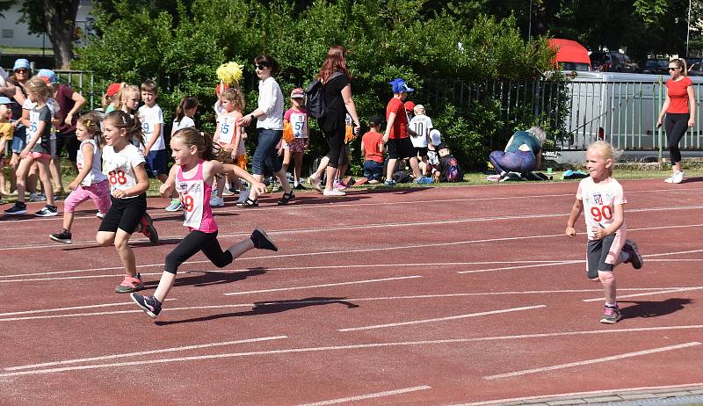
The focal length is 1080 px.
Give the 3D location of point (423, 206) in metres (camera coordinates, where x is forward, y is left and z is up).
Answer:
(15.23, -1.01, -0.06)

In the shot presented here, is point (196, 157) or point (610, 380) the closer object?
point (610, 380)

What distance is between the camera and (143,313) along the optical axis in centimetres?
897

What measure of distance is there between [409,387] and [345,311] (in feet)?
7.08

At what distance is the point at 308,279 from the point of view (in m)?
10.5

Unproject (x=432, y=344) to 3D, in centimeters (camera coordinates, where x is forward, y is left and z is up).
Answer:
(810, -61, -107)

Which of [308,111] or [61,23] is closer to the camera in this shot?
[308,111]

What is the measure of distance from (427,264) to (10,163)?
6903 millimetres

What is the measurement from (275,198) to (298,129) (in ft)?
4.66

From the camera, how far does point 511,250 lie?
484 inches

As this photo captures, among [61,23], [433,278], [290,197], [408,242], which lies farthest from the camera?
[61,23]

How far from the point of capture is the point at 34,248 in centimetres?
1181

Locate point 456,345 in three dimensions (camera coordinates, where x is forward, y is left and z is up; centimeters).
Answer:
(809, -79, -107)

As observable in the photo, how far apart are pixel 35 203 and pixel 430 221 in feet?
17.8

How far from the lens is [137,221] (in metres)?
9.66

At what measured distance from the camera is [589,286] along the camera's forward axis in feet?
33.8

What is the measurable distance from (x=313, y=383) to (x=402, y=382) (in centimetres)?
59

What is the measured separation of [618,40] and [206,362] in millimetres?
47419

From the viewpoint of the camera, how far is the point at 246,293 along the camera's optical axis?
978cm

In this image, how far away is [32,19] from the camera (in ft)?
170

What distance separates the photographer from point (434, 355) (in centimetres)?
781

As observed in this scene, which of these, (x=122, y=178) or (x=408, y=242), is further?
(x=408, y=242)

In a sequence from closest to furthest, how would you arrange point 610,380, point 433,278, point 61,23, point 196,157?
point 610,380
point 196,157
point 433,278
point 61,23
